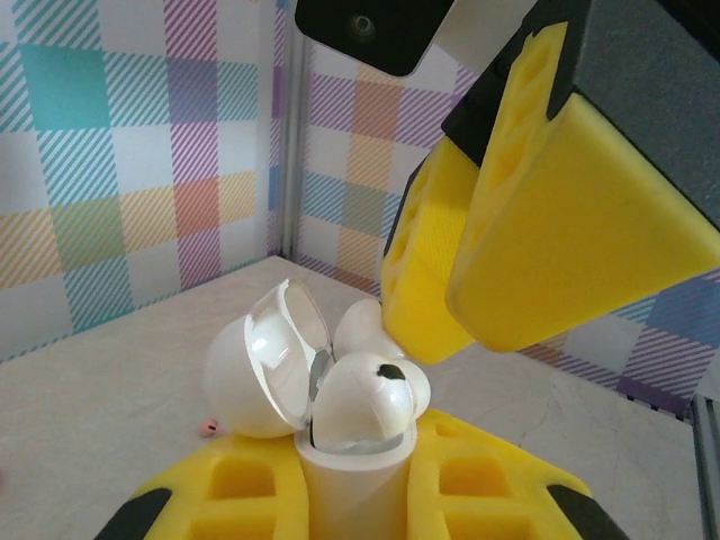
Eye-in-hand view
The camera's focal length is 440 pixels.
depth at the point at 279,280: 78.6 cm
closer to viewer the point at 662,478 vs the point at 699,124: the point at 699,124
distance camera to the point at 205,480: 6.7 cm
depth to the point at 44,241: 53.1 cm
camera depth of the point at 461,53: 13.8 cm
